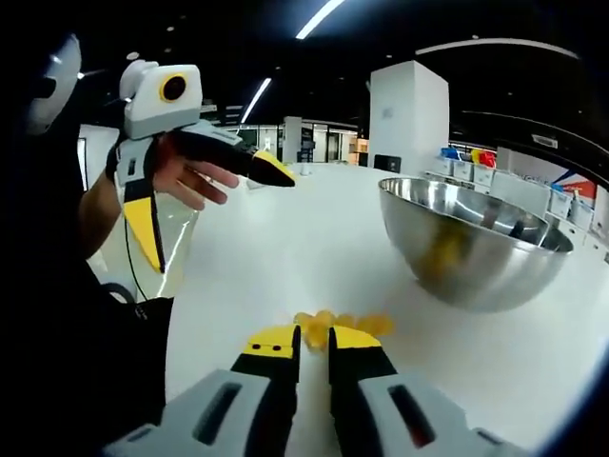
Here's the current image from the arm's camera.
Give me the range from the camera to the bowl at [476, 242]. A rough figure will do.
The bowl at [476, 242] sits about 73 millimeters away.
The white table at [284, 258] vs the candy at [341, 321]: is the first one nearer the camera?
No
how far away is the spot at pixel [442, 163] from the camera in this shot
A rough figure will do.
Roughly 2140 millimeters.
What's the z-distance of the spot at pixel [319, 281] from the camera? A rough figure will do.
The camera is 183 millimeters from the spot at pixel [319, 281].
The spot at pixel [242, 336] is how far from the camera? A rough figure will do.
Roughly 118 millimeters from the viewpoint.
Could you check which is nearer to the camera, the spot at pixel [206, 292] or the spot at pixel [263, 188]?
the spot at pixel [206, 292]
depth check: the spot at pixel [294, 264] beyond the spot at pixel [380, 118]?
No
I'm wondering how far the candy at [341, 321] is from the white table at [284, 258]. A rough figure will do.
approx 105 millimeters
